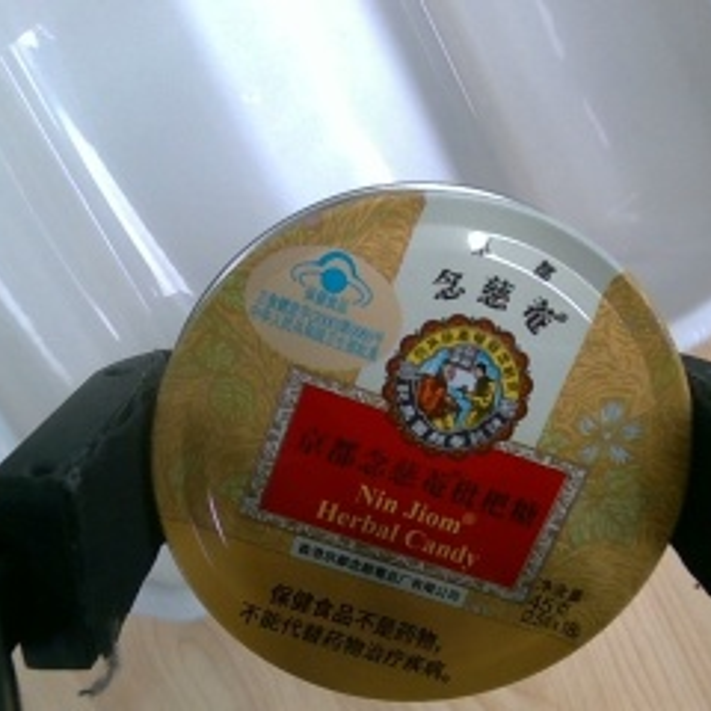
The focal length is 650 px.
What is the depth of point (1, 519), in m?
0.066
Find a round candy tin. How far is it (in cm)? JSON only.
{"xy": [422, 431], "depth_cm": 8.0}
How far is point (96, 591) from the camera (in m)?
0.070
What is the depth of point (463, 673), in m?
0.087
